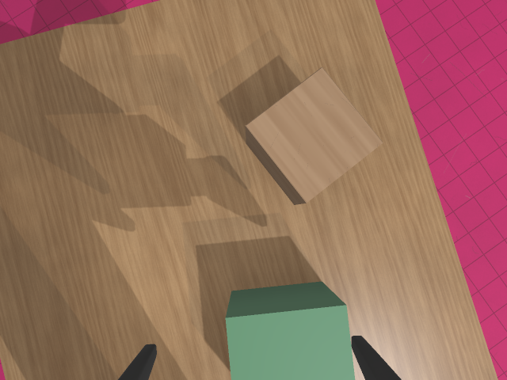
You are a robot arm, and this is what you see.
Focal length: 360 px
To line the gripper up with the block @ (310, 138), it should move 2.7 centimeters to the right and 7.0 centimeters up.
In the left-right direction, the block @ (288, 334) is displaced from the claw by 1.5 centimeters to the right.
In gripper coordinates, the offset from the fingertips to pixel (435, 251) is 10.5 centimeters to the right, 0.5 centimeters up and 8.0 centimeters forward.
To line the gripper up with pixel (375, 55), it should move 7.3 centimeters to the right and 11.6 centimeters up.
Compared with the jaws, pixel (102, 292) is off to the left.
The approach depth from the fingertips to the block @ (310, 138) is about 5.0 centimeters.
